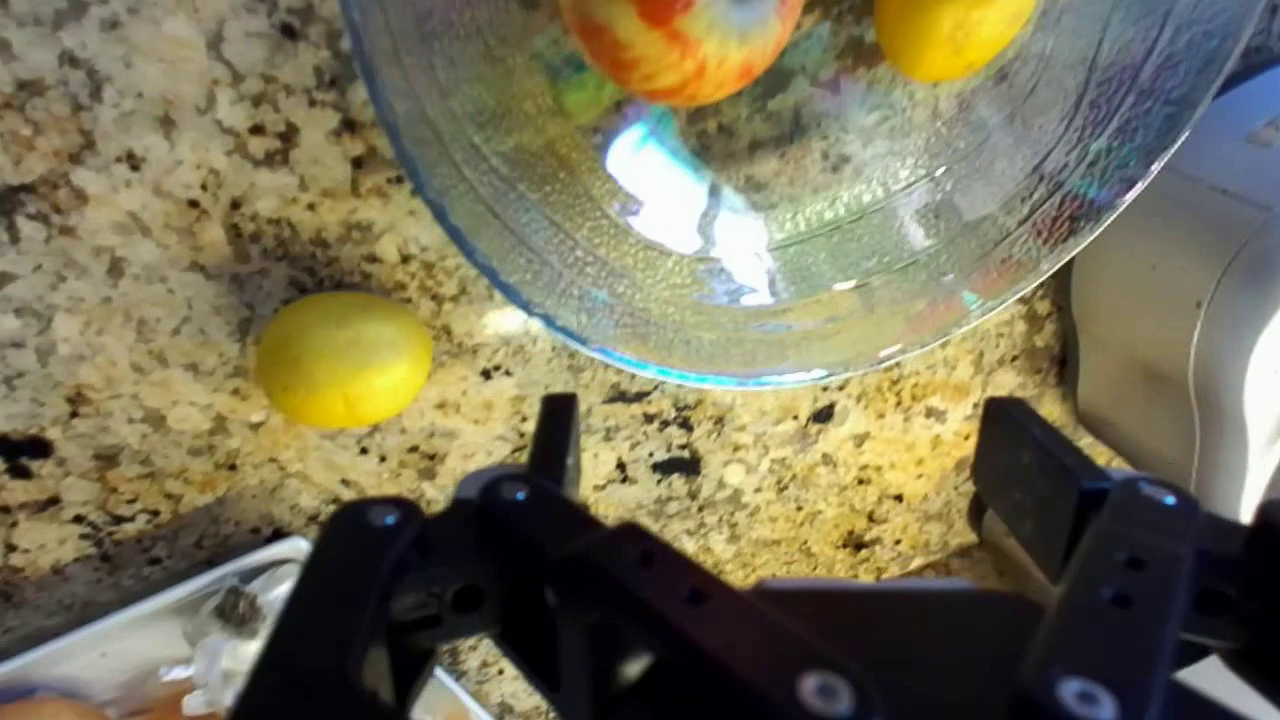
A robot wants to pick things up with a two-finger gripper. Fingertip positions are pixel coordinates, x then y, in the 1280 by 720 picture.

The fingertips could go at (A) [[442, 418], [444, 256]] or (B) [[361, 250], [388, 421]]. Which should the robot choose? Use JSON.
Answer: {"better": "B", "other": "slips"}

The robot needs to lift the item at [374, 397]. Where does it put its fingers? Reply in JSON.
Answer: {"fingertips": [[248, 318], [430, 383]]}

